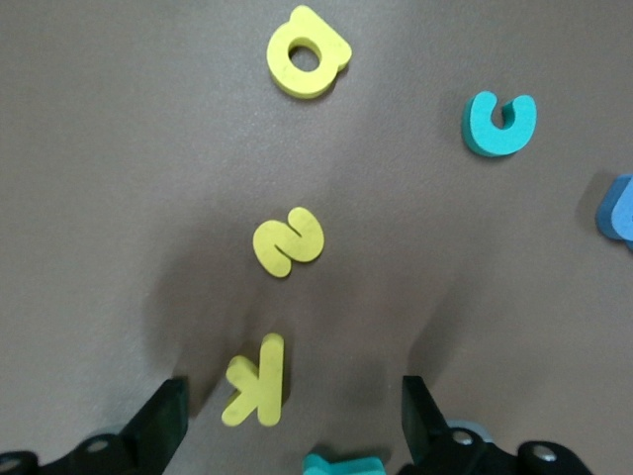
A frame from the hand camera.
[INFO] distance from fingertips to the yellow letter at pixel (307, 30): 139 millimetres
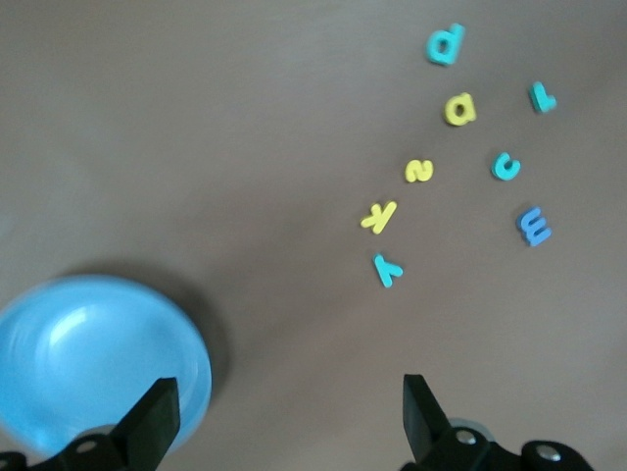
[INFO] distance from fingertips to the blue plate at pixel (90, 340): 284 millimetres
